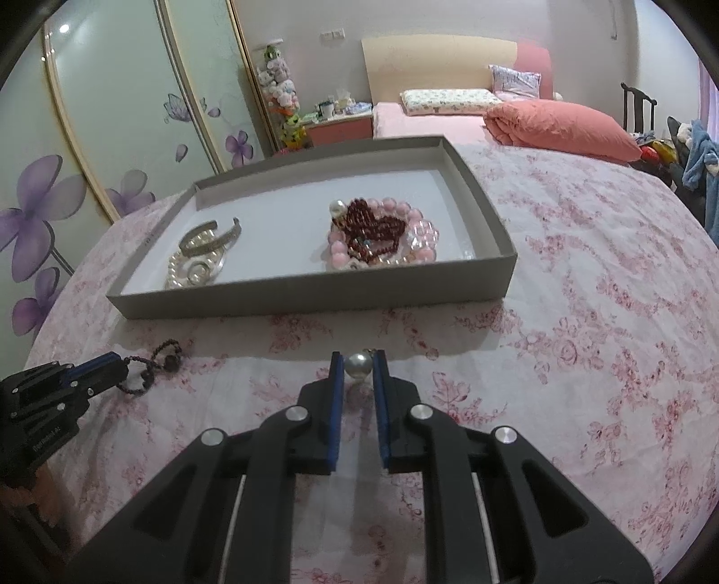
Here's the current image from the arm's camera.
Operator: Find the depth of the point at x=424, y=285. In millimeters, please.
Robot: Approximately 141 millimeters.
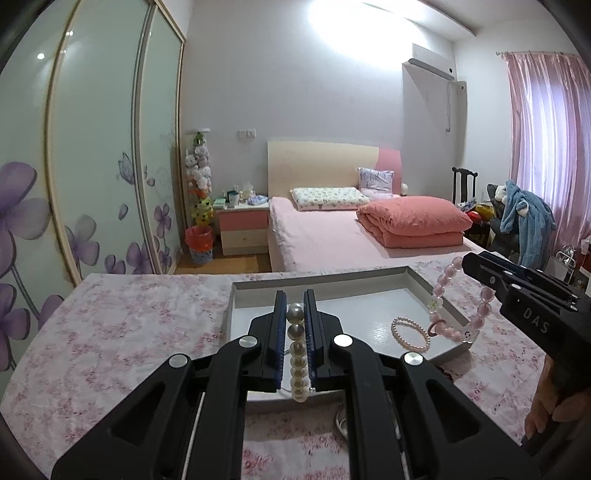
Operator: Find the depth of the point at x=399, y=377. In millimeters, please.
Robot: Approximately 61 millimeters.
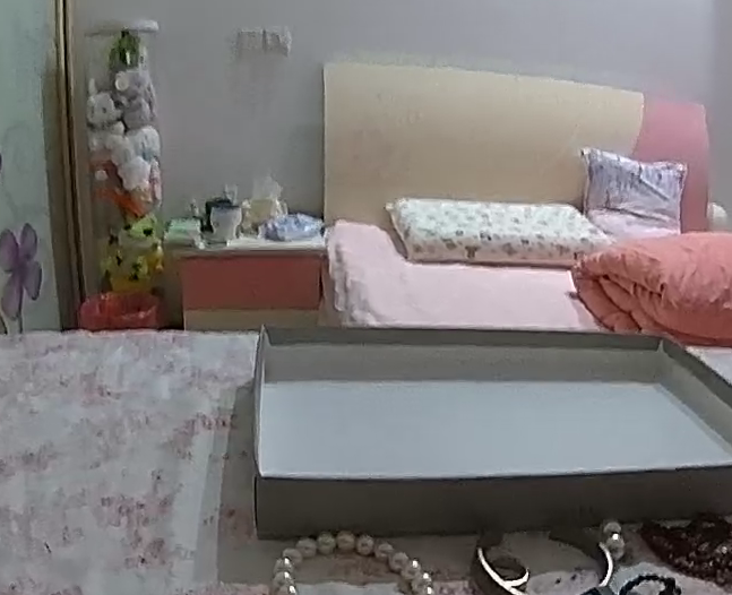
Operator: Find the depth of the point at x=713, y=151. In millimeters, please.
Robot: Approximately 2556 millimeters.
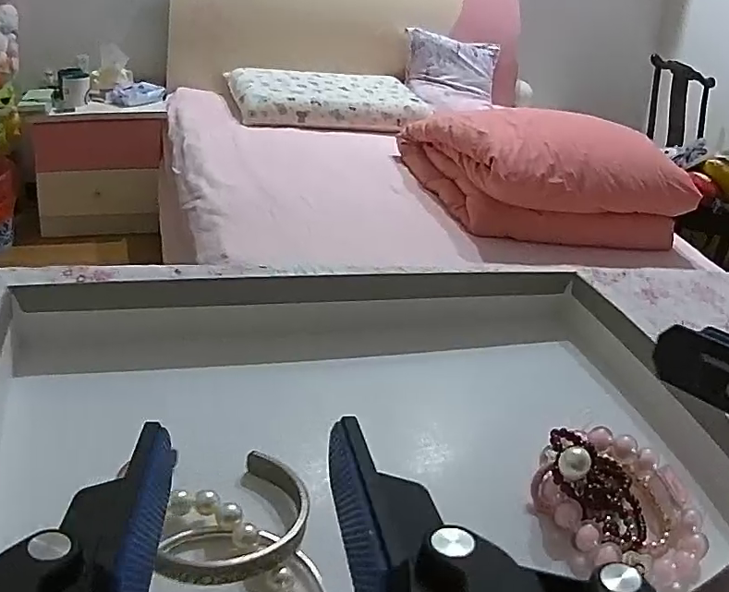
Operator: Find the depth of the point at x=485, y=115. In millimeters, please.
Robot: Approximately 1361 millimeters.
